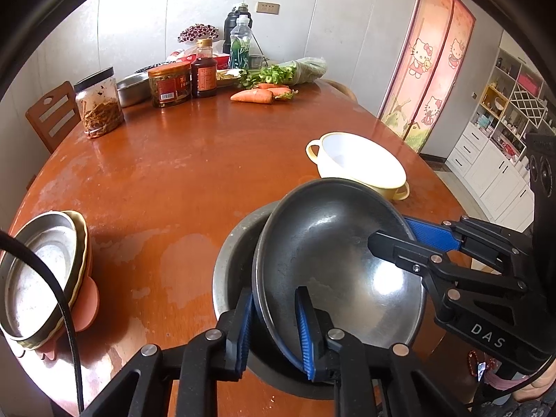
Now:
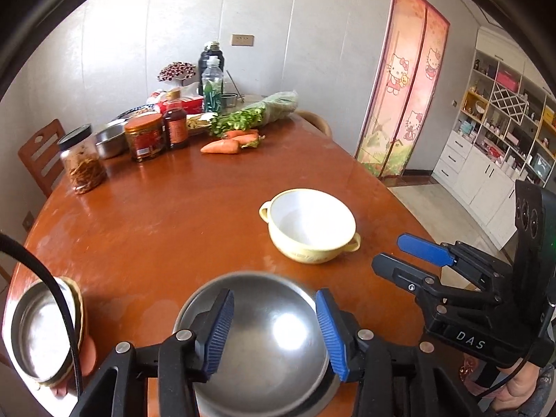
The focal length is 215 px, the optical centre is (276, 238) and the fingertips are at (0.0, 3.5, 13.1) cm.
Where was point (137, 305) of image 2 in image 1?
[159, 240]
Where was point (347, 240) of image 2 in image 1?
[399, 184]
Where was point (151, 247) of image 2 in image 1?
[177, 181]
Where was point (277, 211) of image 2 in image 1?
[328, 148]
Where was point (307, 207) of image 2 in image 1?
[353, 152]
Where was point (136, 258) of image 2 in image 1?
[159, 191]
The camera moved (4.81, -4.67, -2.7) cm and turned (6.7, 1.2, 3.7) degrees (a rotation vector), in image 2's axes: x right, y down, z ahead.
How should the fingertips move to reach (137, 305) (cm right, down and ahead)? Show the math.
Same point in image 1: (159, 240)
Lens distortion: too large to triangulate
Depth by eye ≈ 20.4 cm
Right of the camera ≈ -16.2 cm
Down from the camera ≈ 7.8 cm
Offset = (right, down, depth) - fingertips = (-16.2, 7.8, 20.4) - (0.0, 3.5, 13.1) = (-16.2, 4.3, 7.3) cm
Between the fingers? no
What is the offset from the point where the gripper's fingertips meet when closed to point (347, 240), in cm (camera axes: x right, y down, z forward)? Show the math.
Same point in image 1: (399, 184)
Lens distortion: too large to triangulate
Depth by eye ≈ 24.0 cm
Right of the camera ≈ 8.2 cm
Down from the camera ≈ 0.3 cm
Offset = (right, down, depth) - fingertips = (8.2, 0.3, 24.0) - (0.0, 3.5, 13.1) = (8.2, -3.2, 10.9) cm
Between the fingers? no
